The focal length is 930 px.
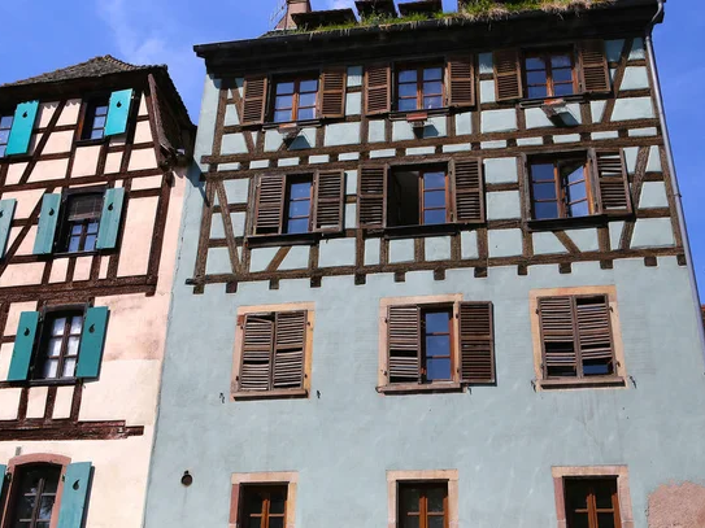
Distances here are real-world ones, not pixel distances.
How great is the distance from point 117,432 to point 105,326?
1855 millimetres

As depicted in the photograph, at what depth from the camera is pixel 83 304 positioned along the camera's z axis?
15398mm

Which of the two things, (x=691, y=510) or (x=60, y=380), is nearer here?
(x=691, y=510)

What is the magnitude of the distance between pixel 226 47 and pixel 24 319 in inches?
240

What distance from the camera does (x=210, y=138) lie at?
54.4 feet

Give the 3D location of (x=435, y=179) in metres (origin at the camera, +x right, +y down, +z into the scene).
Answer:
(1.38, -1.40, 15.40)

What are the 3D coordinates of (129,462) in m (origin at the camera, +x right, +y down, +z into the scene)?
(-3.37, 3.00, 13.96)

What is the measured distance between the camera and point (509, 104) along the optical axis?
15.7m

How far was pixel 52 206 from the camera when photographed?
54.1ft

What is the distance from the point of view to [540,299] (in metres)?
13.7

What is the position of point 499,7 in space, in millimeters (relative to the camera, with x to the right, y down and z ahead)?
(2612, -4577, 16494)

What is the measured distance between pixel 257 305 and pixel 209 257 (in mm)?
1333

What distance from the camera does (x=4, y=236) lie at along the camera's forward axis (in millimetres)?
16416

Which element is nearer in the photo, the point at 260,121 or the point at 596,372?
the point at 596,372

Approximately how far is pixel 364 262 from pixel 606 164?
417 centimetres

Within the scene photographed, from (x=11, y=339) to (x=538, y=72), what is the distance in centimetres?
1004

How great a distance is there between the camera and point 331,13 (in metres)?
17.4

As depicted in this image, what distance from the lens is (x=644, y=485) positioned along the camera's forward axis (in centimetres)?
1222

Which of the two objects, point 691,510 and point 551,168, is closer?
point 691,510

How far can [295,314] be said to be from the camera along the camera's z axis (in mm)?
14364

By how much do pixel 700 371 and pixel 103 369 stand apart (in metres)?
8.99
